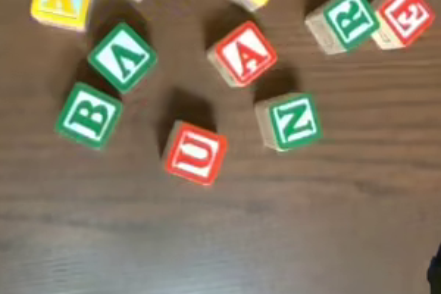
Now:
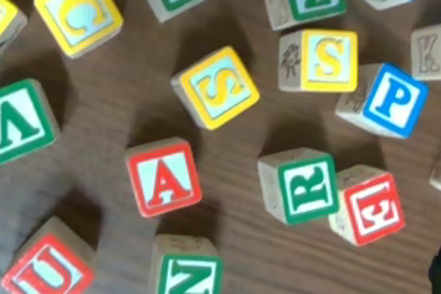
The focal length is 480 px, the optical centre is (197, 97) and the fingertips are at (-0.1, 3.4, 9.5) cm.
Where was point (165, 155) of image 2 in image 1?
[238, 36]
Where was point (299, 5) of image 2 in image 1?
out of view
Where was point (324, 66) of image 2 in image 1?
out of view
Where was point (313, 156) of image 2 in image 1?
out of view
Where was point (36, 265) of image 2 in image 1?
[183, 148]
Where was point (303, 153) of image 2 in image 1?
out of view
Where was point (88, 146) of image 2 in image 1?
[178, 61]
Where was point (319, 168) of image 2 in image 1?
[353, 0]
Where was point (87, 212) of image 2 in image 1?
[198, 108]
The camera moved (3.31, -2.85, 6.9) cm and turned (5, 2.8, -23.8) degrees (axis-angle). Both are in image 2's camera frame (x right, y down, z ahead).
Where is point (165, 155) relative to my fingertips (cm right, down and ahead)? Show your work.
Match in image 1: (238, 36)
Lens distortion: small
Without the rotation = (238, 36) rotated by (-5, -2.8, 23.8) degrees = (227, 94)
Disparity in x = 227 - 165 = 62 px
Pixels from centre = 227 - 197 = 30 px
Depth = (focal length · move right - pixels from centre · move ahead) / disparity = (480 · 3.31 - 30 · 6.9) / 62 = (1588.8 - 207) / 62 = 1381.8 / 62 = 22.3 cm
Right of the camera = (x - centre x) · depth / focal length = (165 - 197) · 22.3 / 480 = -1.5 cm
Down from the camera = (y - centre y) · depth / focal length = (155 - 97) · 22.3 / 480 = 2.7 cm
Offset = (right, down, depth) - fingertips = (-1.5, 2.7, 22.3) - (-0.1, 3.4, 9.5) = (-1.4, -0.7, 12.8) cm
Between the fingers? no
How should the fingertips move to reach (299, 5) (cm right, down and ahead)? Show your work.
Match in image 1: out of view, so can't triangulate
Depth ≈ 23.3 cm
Right of the camera = (x - centre x) · depth / focal length = (299 - 197) · 23.3 / 480 = 5.0 cm
Down from the camera = (y - centre y) · depth / focal length = (5 - 97) · 23.3 / 480 = -4.5 cm
Offset = (right, down, depth) - fingertips = (5.0, -4.5, 23.3) - (-0.1, 3.4, 9.5) = (5.1, -7.9, 13.8) cm
Between the fingers? no
